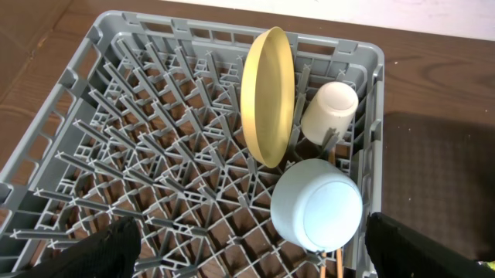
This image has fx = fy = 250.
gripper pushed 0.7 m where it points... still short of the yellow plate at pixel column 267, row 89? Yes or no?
no
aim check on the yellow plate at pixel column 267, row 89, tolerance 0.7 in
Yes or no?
no
